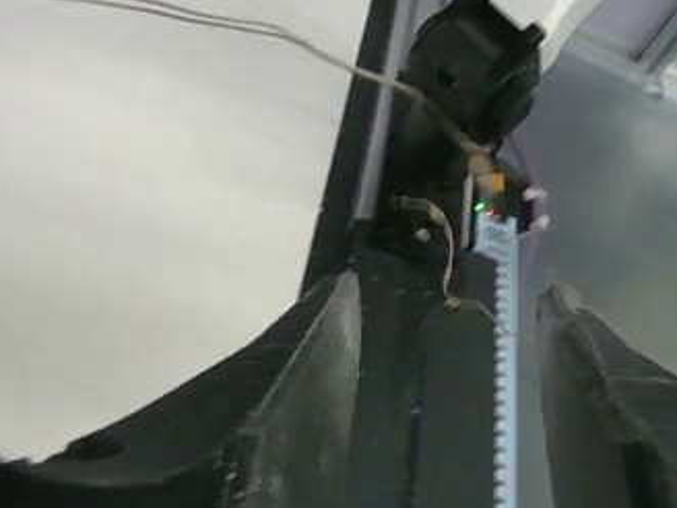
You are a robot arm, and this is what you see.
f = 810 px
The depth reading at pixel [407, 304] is 21.5 inches.
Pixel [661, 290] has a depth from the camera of 25.9 inches.
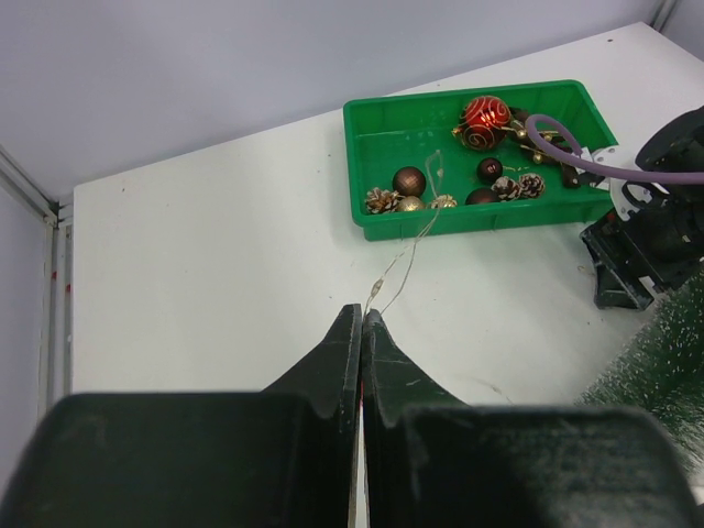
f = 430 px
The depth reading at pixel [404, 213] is 21.2 inches.
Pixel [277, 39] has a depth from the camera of 24.8 inches.
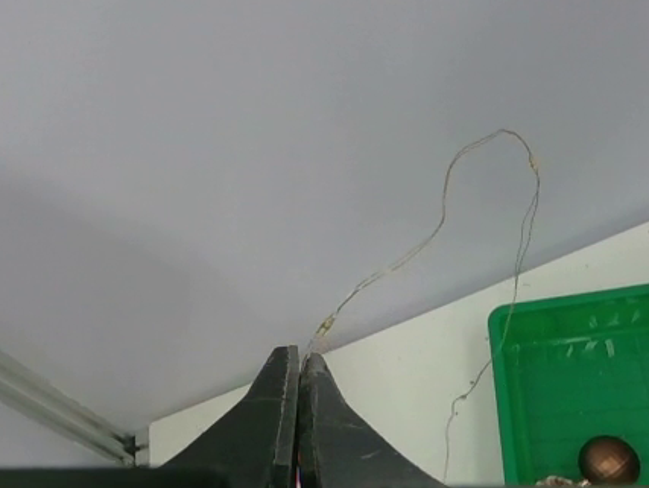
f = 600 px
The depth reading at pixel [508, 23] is 19.0 inches.
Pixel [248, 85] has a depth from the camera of 18.6 inches.
